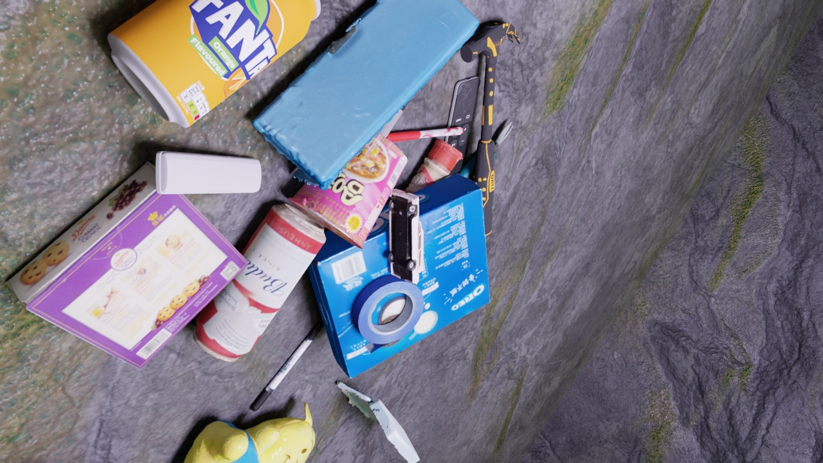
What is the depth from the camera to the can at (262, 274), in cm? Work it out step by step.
Edge pixels: (303, 213), (208, 353)
True size across the line of sight ≈ 18.1 cm
Apparent size = √((303 - 208)² + (353 - 213)²) = 169 px
Focal length ≈ 590 px
Depth = focal length × true size / apparent size = 590 × 18.1 / 169 = 63.2 cm
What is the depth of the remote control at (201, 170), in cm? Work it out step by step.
Edge pixels: (155, 172), (261, 172)
True size across the line of sight ≈ 9.3 cm
Apparent size = 261 - 155 = 106 px
Depth = focal length × true size / apparent size = 590 × 9.3 / 106 = 51.8 cm
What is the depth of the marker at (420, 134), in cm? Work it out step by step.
Edge pixels: (386, 137), (464, 130)
True size across the line of sight ≈ 9.8 cm
Apparent size = √((464 - 386)² + (137 - 130)²) = 78 px
Depth = focal length × true size / apparent size = 590 × 9.8 / 78 = 74.1 cm
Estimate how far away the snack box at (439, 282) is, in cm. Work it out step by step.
Edge pixels: (320, 313), (485, 237)
True size across the line of sight ≈ 23.8 cm
Apparent size = √((485 - 320)² + (313 - 237)²) = 182 px
Depth = focal length × true size / apparent size = 590 × 23.8 / 182 = 77.2 cm
